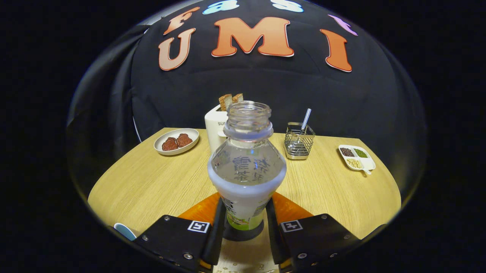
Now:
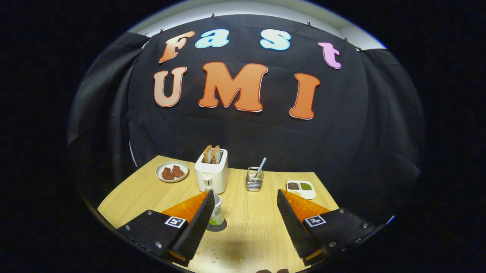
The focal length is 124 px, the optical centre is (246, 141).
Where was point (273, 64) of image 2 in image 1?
[293, 20]
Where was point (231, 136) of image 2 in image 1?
[257, 89]
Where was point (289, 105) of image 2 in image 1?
[324, 54]
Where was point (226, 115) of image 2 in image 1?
[249, 63]
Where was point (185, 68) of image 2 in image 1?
[193, 29]
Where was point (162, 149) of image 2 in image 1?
[170, 121]
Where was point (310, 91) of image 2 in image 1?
[341, 45]
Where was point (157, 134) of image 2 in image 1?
[163, 104]
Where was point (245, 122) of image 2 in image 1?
[274, 69]
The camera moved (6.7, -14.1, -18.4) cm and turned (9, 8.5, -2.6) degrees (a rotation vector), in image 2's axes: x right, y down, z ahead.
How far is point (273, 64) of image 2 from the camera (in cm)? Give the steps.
Same point in image 1: (293, 20)
Lens distortion: too large to triangulate
Estimated depth ≈ 54.0 cm
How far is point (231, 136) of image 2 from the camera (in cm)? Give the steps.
Same point in image 1: (257, 89)
Lens distortion: too large to triangulate
Estimated depth ≈ 68.8 cm
